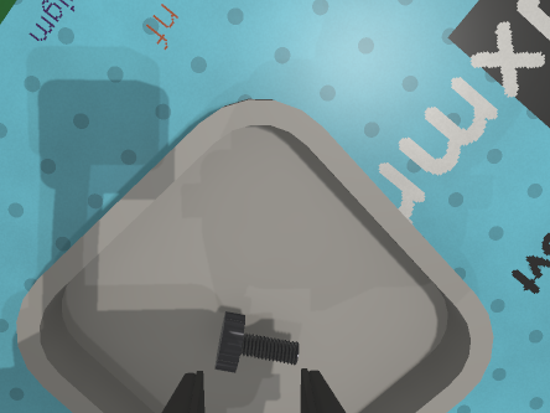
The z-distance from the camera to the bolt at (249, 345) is 16.3 centimeters.
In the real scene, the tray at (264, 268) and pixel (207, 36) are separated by 8.2 centimeters, point to point.
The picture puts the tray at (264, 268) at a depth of 16.9 centimeters.
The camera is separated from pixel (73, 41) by 15.0 centimeters.
